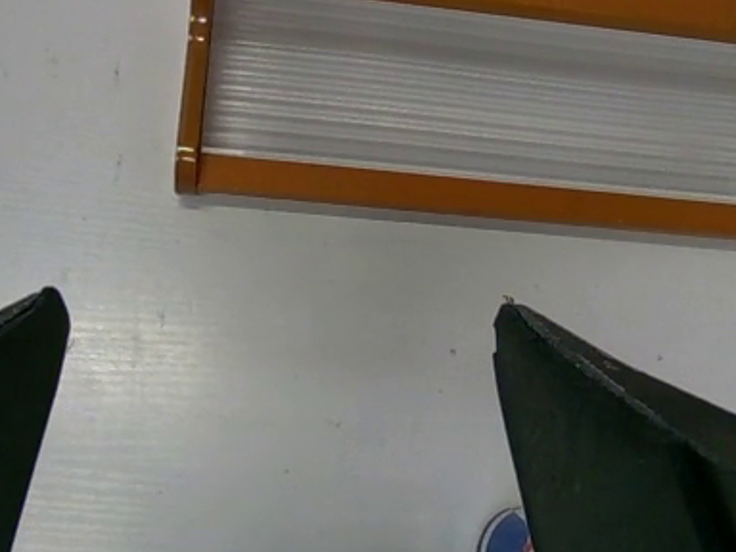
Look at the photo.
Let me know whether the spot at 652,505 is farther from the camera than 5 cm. yes
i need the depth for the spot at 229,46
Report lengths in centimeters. 43.6
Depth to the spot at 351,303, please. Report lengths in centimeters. 41.8
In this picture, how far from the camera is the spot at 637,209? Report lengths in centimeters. 44.3
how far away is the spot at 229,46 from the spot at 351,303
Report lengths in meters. 0.170
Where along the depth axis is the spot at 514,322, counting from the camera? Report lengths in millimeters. 139
